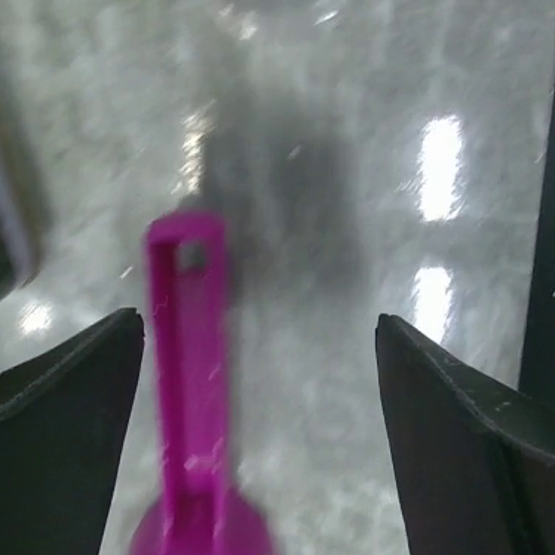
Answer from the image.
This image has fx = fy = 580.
Q1. Quick sanity check: is the purple scoop at pixel <202, 554> closer than 20 centimeters to the end effector tips? (Y/N)
A1. Y

